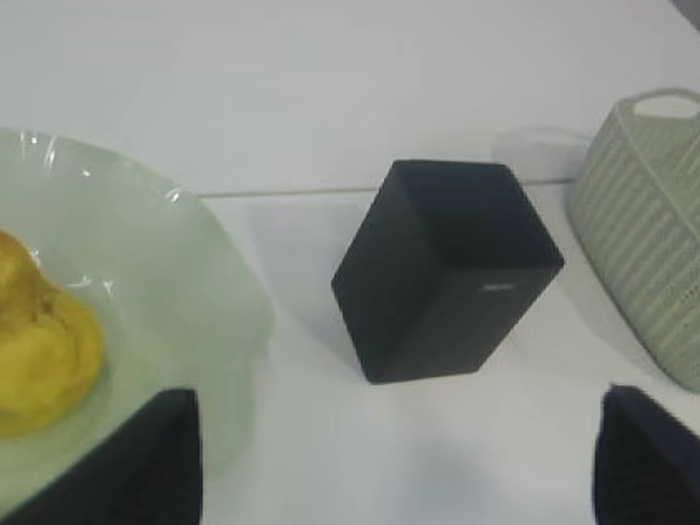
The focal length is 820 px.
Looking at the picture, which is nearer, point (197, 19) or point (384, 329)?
point (384, 329)

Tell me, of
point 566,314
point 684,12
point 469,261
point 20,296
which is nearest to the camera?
point 20,296

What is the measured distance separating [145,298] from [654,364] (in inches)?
12.85

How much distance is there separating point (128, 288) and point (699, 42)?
2.479 feet

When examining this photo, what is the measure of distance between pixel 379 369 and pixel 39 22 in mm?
330

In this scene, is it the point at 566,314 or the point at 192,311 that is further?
the point at 566,314

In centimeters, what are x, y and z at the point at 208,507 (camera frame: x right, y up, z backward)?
(-6.3, -10.9, -37.3)

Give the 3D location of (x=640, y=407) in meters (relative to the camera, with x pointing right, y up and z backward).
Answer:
(0.039, -0.019, -0.109)

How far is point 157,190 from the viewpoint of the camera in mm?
415

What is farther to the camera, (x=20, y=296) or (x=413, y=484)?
(x=413, y=484)

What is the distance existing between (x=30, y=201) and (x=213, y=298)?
0.102 metres

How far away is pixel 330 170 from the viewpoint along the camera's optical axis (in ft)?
1.808

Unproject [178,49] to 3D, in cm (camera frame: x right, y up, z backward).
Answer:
(-12.1, 15.1, -58.0)

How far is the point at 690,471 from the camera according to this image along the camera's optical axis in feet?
0.302

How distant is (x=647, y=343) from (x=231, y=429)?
308 millimetres

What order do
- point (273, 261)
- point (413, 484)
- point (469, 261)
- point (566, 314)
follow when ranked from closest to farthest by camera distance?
point (469, 261), point (413, 484), point (273, 261), point (566, 314)

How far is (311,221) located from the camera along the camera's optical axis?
51.4 centimetres

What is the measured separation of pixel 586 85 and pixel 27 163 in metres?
0.526

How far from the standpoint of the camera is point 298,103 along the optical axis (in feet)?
1.927

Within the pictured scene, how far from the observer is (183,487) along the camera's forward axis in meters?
0.111

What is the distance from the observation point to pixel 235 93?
571 millimetres

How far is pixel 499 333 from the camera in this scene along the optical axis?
44.2cm

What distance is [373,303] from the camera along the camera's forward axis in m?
0.436
